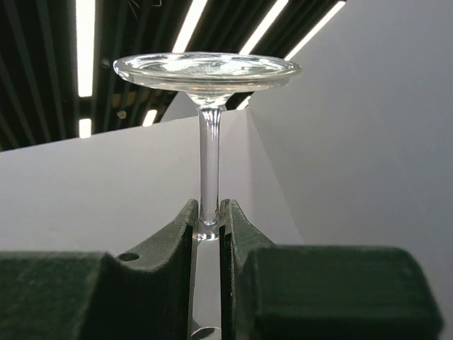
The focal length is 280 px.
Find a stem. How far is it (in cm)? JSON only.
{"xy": [208, 113], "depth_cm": 11.4}
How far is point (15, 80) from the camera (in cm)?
204.1
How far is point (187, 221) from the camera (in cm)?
10.5
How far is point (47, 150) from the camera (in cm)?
68.4
